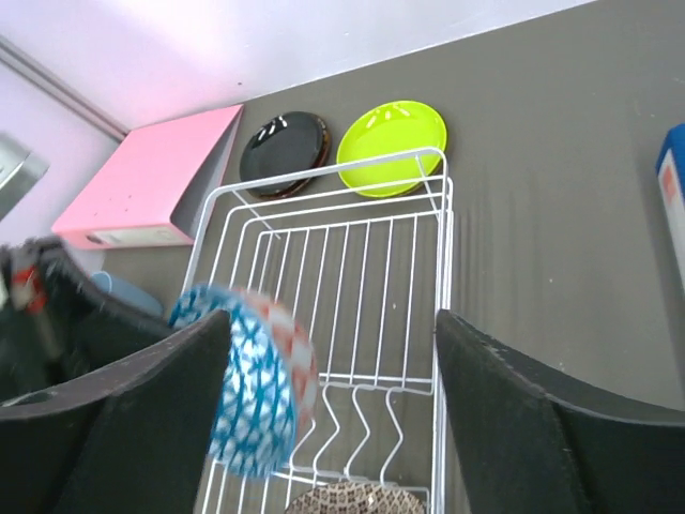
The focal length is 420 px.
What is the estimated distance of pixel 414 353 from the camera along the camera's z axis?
458 mm

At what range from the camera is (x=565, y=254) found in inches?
16.86

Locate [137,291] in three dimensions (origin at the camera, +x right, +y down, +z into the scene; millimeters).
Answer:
(-306, 47, 624)

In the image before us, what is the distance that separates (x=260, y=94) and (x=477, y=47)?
38.9cm

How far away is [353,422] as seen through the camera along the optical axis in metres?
0.459

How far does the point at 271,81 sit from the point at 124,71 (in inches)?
10.83

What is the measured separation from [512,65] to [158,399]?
60.0 centimetres

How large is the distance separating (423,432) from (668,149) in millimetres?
345

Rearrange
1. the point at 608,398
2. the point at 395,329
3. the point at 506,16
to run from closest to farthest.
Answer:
the point at 608,398
the point at 395,329
the point at 506,16

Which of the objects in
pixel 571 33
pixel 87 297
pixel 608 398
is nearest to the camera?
pixel 608 398

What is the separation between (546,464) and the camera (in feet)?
0.228

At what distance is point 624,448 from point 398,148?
54.5 centimetres

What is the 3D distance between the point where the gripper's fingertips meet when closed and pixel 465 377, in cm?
5.3

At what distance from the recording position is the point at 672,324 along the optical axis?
0.365 m

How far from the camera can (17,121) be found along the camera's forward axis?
0.747m

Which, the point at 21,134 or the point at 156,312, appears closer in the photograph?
the point at 156,312

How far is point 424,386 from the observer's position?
1.448 ft

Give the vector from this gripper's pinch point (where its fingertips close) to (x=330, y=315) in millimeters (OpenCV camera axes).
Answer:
(-11, 48, 375)

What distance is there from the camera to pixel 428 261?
1.616 feet

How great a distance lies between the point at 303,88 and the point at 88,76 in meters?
0.420

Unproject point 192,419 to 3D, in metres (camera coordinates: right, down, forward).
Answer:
(-0.039, 0.041, 0.108)

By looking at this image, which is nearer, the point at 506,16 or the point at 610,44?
the point at 610,44

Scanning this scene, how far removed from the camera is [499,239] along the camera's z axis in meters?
0.465

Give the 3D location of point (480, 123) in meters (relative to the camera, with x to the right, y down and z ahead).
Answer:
(0.176, -0.175, 0.534)

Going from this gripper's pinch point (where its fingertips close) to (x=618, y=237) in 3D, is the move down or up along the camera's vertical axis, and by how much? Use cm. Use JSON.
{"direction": "up", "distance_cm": 4.3}

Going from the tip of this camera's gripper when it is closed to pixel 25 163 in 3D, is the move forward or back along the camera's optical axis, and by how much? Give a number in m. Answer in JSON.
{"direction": "forward", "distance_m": 0.039}

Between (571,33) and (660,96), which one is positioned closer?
(660,96)
